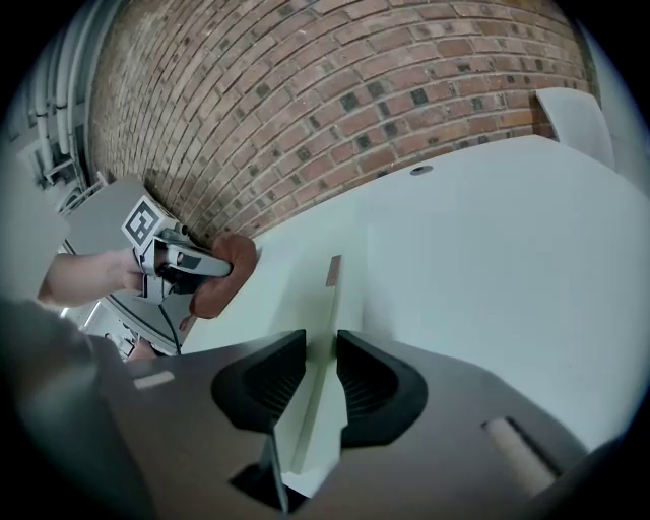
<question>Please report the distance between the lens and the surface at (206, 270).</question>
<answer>0.202 m</answer>
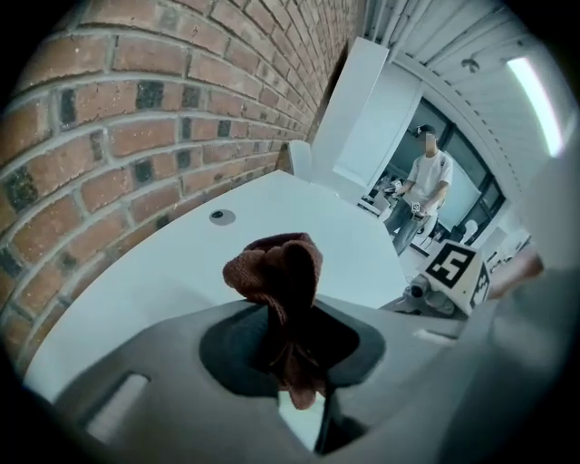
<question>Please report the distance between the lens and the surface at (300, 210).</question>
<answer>0.427 m</answer>
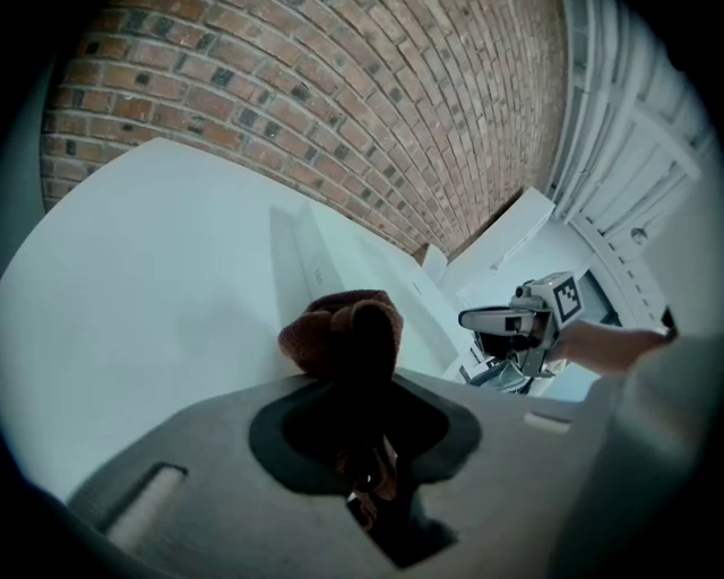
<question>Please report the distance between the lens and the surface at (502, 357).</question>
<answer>0.226 m</answer>
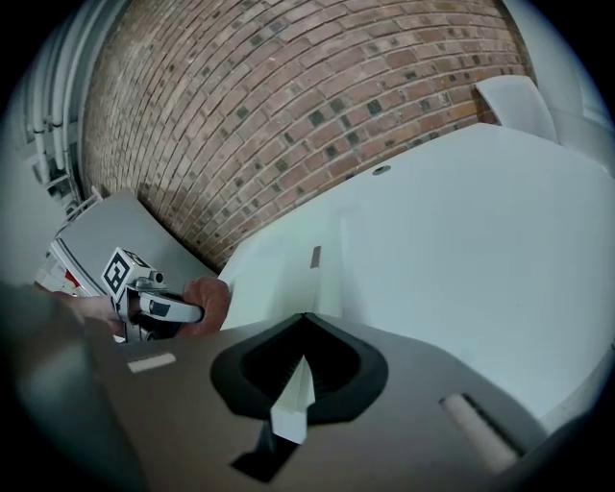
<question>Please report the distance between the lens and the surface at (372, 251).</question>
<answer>0.217 m</answer>
